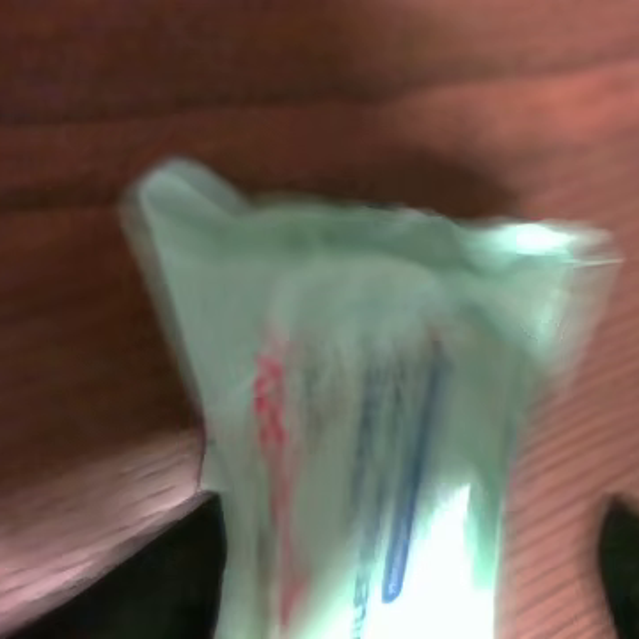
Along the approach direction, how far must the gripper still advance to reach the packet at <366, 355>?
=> Roughly 3.1 centimeters.
